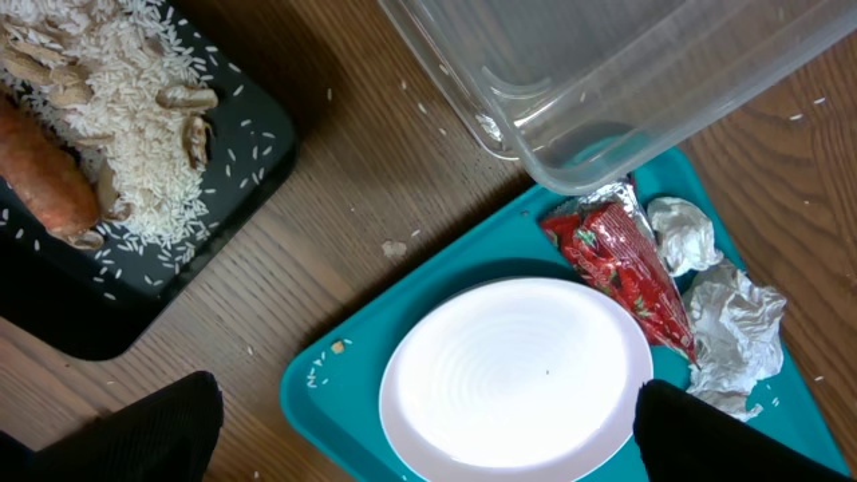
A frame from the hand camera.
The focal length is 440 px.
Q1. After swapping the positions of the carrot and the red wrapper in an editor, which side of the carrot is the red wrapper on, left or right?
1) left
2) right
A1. 1

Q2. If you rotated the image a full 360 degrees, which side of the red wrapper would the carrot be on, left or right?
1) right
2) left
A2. 2

